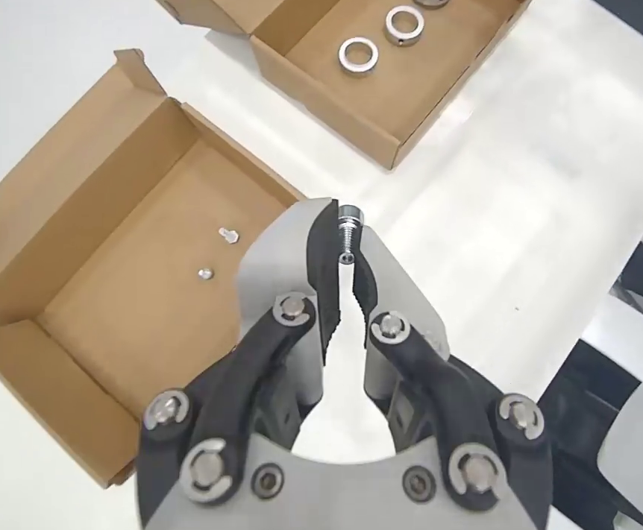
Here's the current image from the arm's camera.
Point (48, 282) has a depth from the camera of 0.41 meters.
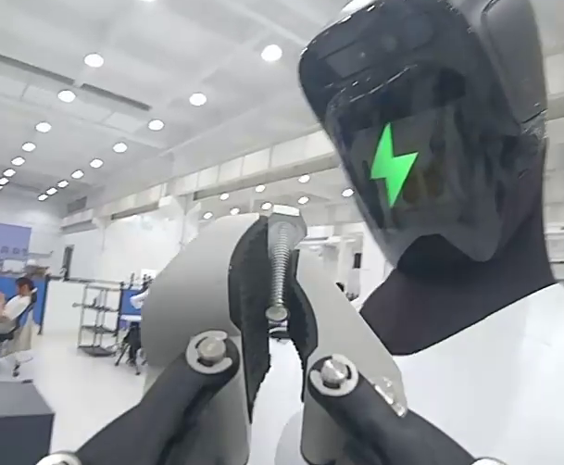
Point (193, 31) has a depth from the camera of 5.14 meters.
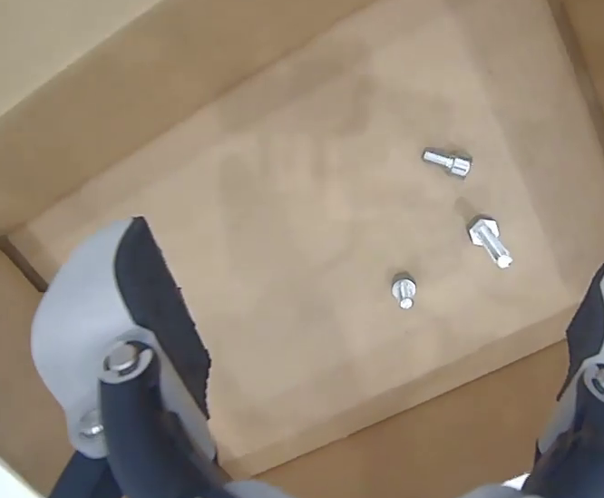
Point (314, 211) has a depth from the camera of 0.22 meters.
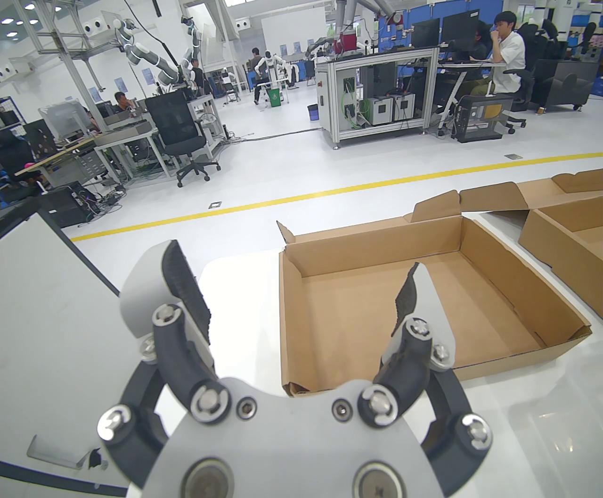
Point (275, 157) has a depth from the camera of 3.04 meters.
